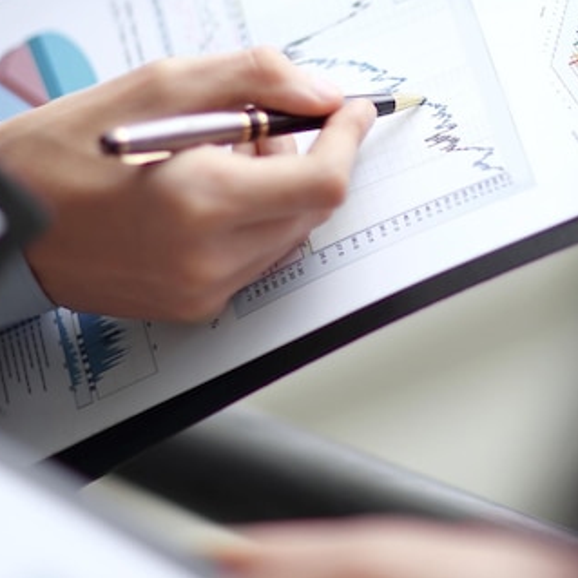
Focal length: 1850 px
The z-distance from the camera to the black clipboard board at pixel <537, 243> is sixty-eight centimetres.
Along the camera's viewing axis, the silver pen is sixty-six centimetres out.
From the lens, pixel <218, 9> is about seventy-five centimetres away.
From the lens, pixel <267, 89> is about sixty-seven centimetres away.
